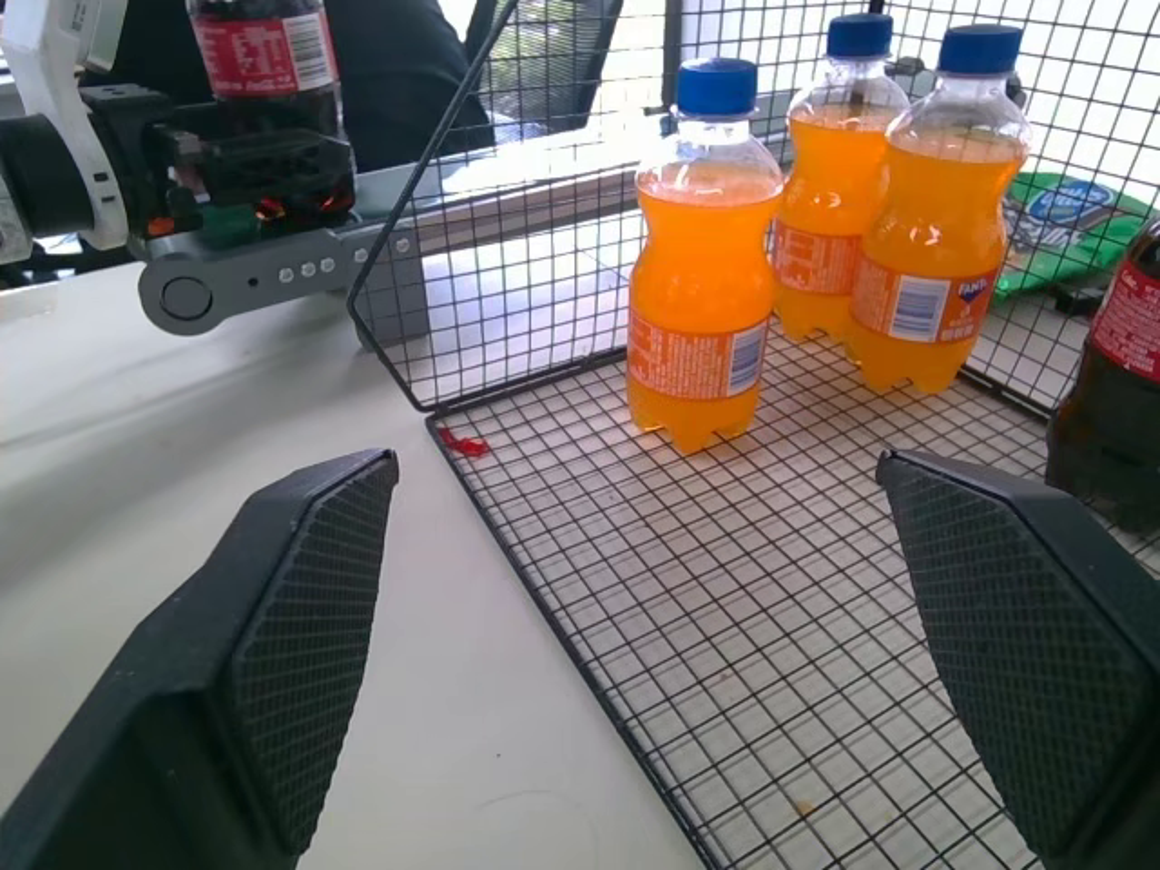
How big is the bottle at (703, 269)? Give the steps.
Actual span: about 16.2 cm
Edge pixels: (692, 452), (717, 58)
Span in the image = sqrt((717 - 692)^2 + (452 - 58)^2) = 395 px
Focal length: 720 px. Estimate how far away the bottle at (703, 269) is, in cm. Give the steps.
Depth = focal length * actual span / span in the image = 720 * 16.2 / 395 = 29.5 cm
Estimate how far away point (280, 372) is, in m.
0.413
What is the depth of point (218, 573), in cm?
6.6
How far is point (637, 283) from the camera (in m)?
0.303
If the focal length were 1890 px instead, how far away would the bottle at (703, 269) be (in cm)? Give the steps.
Depth = focal length * actual span / span in the image = 1890 * 16.2 / 395 = 77.5 cm
